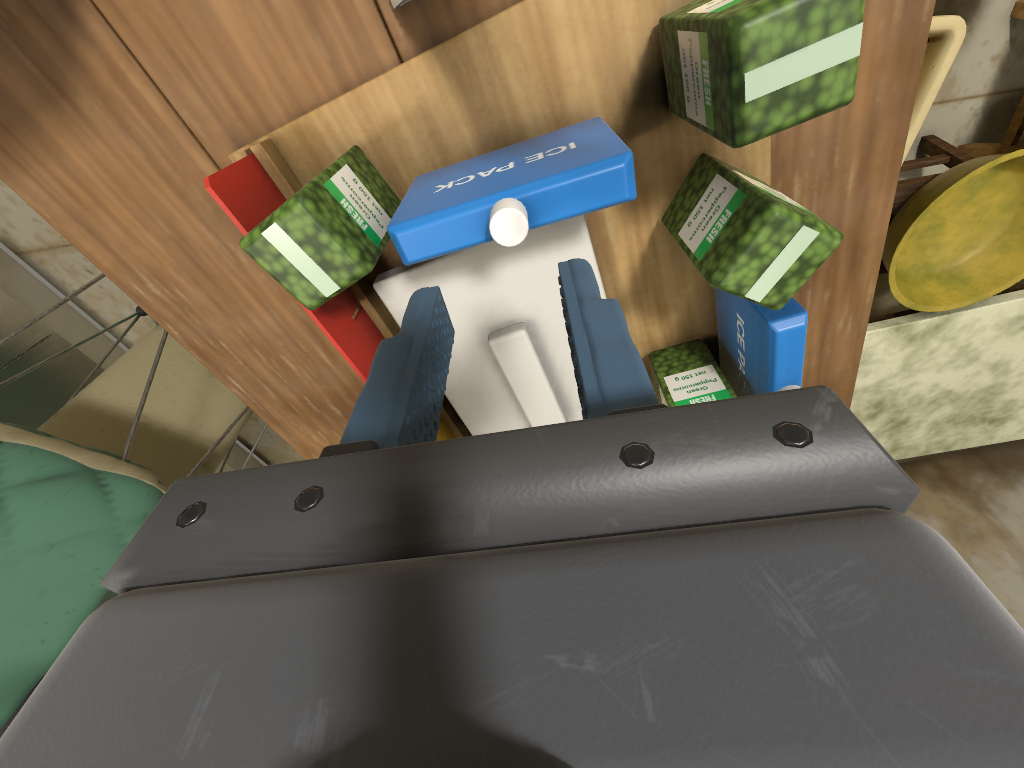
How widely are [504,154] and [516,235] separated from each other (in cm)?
9.0

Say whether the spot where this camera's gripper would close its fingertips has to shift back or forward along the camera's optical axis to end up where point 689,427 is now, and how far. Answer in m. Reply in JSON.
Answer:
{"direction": "back", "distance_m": 0.088}

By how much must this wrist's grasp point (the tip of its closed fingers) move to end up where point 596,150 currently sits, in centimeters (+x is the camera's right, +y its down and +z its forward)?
(4.4, -8.3, 5.5)

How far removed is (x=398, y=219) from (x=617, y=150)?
110mm

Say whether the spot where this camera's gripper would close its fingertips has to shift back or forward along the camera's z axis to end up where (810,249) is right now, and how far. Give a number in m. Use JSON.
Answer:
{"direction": "forward", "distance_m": 0.058}

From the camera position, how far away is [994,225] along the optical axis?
2.871 feet

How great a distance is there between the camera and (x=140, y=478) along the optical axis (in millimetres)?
566

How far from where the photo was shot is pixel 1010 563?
145.2 cm

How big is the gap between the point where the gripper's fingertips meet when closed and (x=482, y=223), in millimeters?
73

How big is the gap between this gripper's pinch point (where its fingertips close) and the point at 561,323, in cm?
18.4

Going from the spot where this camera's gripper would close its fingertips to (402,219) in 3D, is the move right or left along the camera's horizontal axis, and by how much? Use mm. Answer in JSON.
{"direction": "left", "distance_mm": 52}

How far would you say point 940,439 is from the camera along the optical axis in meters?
1.16

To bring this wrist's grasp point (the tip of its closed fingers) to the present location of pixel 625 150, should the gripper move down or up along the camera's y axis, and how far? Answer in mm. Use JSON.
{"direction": "up", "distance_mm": 75}

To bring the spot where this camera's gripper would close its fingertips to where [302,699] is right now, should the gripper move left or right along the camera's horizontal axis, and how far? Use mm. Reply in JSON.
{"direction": "left", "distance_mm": 19}

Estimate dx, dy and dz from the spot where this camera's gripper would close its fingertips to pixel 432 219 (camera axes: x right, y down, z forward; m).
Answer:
(-0.035, -0.049, 0.055)

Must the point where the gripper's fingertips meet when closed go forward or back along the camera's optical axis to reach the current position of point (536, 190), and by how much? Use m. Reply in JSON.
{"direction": "forward", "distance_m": 0.045}

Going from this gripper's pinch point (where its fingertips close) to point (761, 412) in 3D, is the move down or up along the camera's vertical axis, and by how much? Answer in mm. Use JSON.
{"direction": "down", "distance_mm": 34}

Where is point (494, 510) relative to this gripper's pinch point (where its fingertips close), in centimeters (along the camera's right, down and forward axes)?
(0.1, 4.7, -9.2)

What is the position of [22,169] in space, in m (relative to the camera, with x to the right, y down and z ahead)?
(-0.330, -0.144, 0.285)

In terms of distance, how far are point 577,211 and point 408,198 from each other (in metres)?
0.10
